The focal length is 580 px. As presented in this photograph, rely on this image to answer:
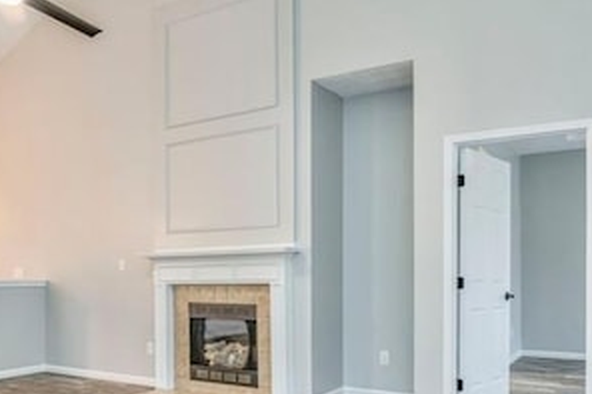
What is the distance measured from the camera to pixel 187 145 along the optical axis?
5574 mm

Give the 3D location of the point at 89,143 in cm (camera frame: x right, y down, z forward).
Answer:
(-232, -58, 637)

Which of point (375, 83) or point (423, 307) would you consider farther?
point (375, 83)

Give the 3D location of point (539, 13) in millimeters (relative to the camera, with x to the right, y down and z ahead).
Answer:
(1591, -1185, 4225)

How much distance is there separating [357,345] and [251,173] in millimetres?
1825

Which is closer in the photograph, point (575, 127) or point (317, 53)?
point (575, 127)

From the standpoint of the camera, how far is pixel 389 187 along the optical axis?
5.22 meters

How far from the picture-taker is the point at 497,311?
481 cm

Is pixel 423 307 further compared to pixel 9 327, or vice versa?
pixel 9 327

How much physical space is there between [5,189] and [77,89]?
1713mm

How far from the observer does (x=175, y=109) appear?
570 cm

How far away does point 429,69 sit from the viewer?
14.9ft

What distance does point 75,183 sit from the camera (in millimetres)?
6429

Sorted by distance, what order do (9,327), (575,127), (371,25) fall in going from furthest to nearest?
(9,327)
(371,25)
(575,127)

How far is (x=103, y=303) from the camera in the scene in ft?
19.7

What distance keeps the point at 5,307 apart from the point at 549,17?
18.8ft

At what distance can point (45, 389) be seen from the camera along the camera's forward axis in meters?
5.28

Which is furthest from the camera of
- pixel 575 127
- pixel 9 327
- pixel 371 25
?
pixel 9 327

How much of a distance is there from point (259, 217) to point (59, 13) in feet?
7.99

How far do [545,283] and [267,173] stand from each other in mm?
4836

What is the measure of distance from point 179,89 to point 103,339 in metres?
2.75

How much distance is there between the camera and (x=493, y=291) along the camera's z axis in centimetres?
477

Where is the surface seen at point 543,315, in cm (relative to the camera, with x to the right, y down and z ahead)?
(330, 163, 796)
